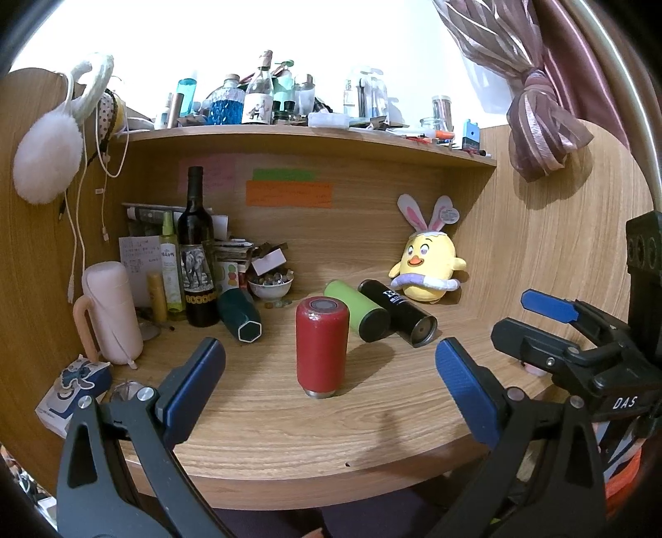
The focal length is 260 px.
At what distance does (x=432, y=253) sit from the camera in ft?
1.861

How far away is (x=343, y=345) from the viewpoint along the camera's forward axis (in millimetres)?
283

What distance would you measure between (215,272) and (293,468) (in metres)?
0.407

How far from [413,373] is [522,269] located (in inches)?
11.87

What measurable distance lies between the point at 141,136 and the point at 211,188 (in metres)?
0.256

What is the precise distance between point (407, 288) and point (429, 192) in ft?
0.948

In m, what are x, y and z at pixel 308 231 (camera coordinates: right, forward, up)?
(-0.054, 0.632, 0.093)

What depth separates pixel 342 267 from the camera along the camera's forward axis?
0.680m

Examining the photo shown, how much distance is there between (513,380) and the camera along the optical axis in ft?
1.019

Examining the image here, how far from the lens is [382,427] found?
25.5cm

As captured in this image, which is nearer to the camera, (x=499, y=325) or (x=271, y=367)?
(x=499, y=325)

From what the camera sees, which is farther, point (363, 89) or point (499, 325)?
point (363, 89)

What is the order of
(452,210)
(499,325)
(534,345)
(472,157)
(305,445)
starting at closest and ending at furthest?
(534,345)
(499,325)
(305,445)
(472,157)
(452,210)

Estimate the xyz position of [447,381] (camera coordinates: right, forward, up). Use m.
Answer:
(0.050, 0.094, -0.049)

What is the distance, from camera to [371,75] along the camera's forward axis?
1.637 ft

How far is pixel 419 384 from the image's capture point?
32.9 cm

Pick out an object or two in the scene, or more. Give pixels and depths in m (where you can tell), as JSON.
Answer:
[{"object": "wooden desk", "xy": [372, 435], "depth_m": 0.244}, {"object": "dark teal cup", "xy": [240, 317], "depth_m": 0.397}, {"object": "pink mug", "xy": [110, 313]}, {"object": "black cup", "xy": [399, 313], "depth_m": 0.447}, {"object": "green cup", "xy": [358, 311], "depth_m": 0.442}, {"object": "red cup", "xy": [322, 348], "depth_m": 0.269}]

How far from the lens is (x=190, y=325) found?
43.6 cm
